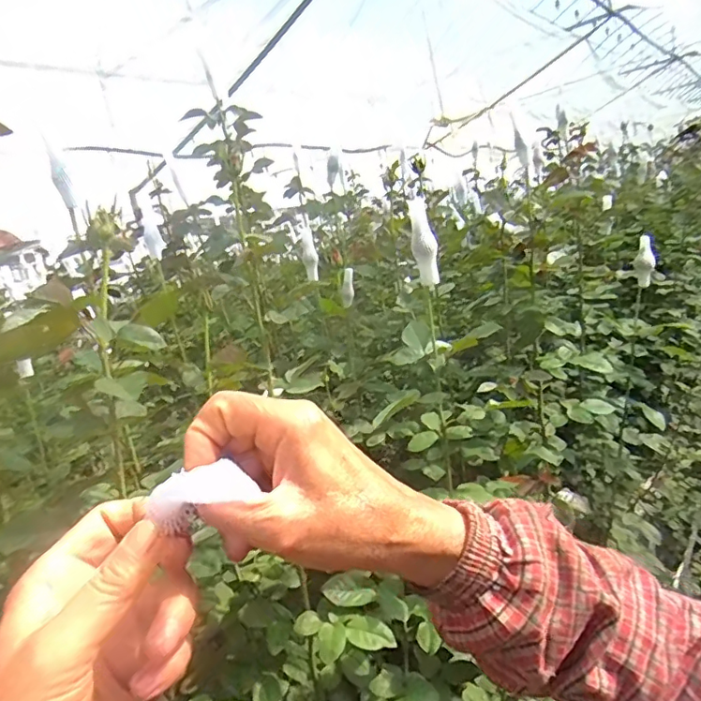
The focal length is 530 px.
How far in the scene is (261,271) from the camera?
3.496 ft

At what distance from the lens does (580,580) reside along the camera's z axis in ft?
0.965

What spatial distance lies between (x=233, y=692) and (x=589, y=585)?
1.575 ft

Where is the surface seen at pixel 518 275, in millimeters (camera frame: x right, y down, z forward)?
(316, -140, 998)

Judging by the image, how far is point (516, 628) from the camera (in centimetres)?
27.3

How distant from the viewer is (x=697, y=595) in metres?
1.523

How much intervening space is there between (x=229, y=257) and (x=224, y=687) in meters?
0.742

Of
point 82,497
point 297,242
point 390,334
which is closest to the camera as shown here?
point 82,497

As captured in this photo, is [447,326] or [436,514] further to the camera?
[447,326]

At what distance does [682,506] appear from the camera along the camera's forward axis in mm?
1730

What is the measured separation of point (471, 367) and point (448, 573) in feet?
2.318

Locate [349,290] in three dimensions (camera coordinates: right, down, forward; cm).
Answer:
(-0.3, -13.6, 119.5)

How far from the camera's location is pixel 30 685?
0.655 feet

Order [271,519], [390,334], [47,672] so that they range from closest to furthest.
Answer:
[47,672]
[271,519]
[390,334]

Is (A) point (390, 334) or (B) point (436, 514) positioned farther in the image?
(A) point (390, 334)

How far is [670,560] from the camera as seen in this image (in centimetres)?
175.0

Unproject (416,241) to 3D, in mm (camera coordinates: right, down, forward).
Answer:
(78, -129, 626)

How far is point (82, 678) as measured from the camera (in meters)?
0.209

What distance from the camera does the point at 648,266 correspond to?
100.7 cm

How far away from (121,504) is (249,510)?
77 mm

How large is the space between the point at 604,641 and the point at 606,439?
38.81 inches

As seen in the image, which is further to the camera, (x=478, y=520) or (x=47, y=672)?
(x=478, y=520)
